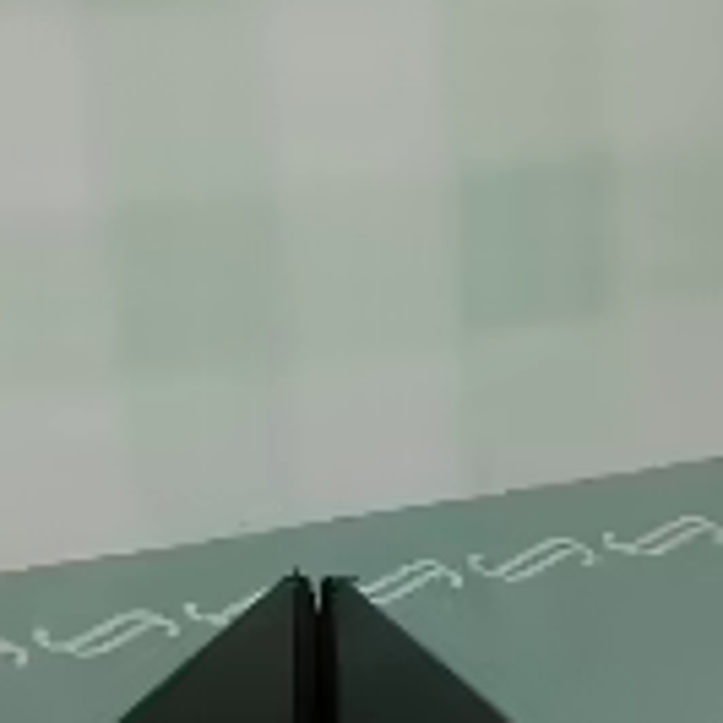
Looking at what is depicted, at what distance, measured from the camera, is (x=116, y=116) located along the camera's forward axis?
28.4cm

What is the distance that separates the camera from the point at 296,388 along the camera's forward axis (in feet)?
1.00

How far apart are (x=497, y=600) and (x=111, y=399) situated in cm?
10.9

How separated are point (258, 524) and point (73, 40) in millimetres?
116

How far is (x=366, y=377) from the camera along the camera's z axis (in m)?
0.31

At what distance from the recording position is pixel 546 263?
0.31 m

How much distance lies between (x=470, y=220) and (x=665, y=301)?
5.5 cm

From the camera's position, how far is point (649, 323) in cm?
32.2

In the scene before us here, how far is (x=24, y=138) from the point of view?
11.01 inches

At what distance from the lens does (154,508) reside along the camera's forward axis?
0.986 ft

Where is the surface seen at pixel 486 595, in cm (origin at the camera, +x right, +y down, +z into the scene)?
(3.1, 5.8, 32.5)

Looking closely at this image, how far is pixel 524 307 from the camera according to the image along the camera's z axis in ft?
1.03

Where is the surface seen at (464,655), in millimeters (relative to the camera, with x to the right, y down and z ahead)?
(26, 74, 326)

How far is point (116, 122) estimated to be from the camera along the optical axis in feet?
0.93

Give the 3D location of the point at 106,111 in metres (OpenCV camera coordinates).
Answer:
(-0.055, -0.054, 0.283)

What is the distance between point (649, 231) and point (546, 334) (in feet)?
0.12

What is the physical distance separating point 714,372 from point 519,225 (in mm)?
65

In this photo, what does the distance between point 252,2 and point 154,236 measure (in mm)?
55
